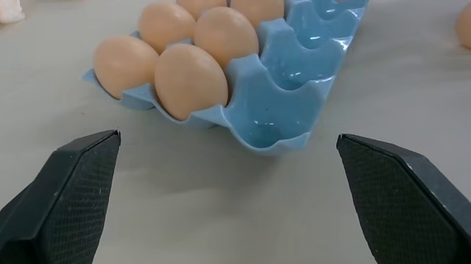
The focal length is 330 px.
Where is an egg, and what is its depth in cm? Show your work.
Location: (191, 80)
Endpoints: (176, 44), (199, 109)
Span in pixels = sqrt((199 - 176)**2 + (109 - 44)**2) = 69 px
Real span ~ 3.9 cm
Distance from the camera = focal length * real span / span in pixels = 330 * 3.9 / 69 = 18.7 cm
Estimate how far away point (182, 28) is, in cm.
20.1
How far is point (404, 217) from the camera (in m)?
0.07
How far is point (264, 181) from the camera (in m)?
0.16
